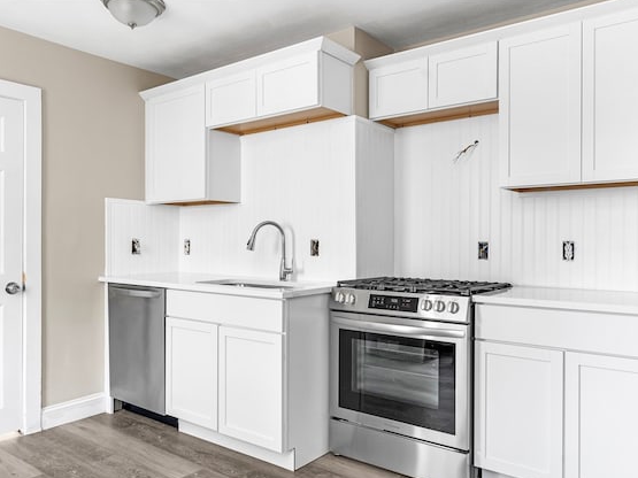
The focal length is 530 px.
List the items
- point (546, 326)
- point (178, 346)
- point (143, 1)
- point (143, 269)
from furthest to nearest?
point (143, 269), point (178, 346), point (143, 1), point (546, 326)

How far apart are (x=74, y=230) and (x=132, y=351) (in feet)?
3.00

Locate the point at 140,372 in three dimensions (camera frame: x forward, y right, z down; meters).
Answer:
(3.45, -1.18, 0.88)

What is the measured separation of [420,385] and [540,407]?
0.56m

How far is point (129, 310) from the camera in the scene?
3.53 m

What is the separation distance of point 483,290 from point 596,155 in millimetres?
826

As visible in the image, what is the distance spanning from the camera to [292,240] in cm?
348

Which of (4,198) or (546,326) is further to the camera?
(4,198)

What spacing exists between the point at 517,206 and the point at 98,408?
3083 millimetres

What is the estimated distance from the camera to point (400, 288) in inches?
106

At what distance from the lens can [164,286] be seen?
3.28m

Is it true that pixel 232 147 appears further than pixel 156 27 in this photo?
Yes

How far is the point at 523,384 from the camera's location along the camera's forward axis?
2.38m

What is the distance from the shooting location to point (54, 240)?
3448 millimetres

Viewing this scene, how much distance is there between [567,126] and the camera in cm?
258

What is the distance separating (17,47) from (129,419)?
8.23 feet

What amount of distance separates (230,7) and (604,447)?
283 cm

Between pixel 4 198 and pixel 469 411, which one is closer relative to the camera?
pixel 469 411

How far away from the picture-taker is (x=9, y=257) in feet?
10.5

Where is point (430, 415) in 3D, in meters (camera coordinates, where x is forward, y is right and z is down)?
(2.61, 0.55, 0.87)

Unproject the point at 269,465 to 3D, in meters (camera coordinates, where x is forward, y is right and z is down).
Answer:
(2.81, -0.27, 1.22)

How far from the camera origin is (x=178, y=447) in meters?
3.05

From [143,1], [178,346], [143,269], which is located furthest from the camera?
[143,269]
